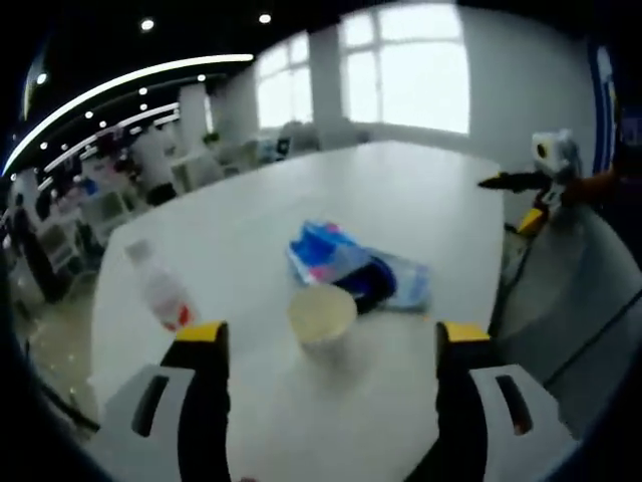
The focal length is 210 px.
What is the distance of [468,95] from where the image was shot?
5.138 ft

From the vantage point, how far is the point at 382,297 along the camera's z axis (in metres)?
0.29

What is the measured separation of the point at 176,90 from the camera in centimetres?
356.9

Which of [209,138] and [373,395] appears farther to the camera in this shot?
[209,138]

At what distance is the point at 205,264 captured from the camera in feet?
1.32

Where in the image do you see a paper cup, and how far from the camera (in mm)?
(321, 314), 198 mm

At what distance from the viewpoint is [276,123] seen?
3.80 m

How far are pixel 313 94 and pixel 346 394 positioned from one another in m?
3.67

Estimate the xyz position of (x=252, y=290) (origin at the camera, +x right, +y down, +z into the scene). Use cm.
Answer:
(-13.1, 9.2, 33.7)

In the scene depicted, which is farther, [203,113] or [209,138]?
[203,113]

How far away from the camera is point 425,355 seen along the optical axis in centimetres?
21.8

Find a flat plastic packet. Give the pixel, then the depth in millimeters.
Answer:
(409, 286), 310 millimeters

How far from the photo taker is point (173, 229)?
55.7 centimetres

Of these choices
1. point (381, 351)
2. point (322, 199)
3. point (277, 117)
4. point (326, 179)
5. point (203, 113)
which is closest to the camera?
point (381, 351)

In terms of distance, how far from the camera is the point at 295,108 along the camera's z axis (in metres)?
3.33

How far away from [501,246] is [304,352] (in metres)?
0.48

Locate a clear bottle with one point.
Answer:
(161, 294)

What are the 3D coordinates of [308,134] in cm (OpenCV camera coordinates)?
(-25.0, -118.6, 228.7)

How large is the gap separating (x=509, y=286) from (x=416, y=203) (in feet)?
1.29

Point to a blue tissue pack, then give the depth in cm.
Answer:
(326, 254), 30.9 cm

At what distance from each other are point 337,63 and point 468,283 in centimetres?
331.0
